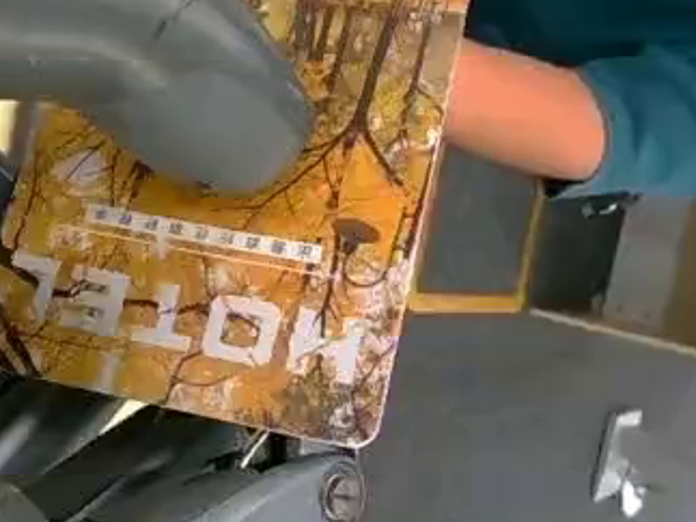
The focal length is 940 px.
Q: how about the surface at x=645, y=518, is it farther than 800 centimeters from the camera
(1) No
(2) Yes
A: 1
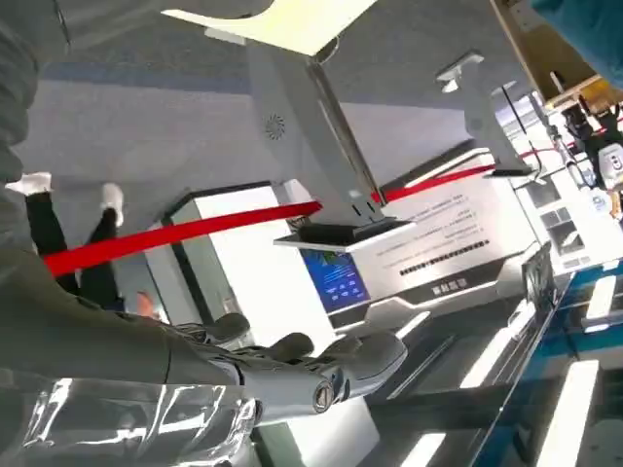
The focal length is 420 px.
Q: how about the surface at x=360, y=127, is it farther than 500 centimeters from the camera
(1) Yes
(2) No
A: 2
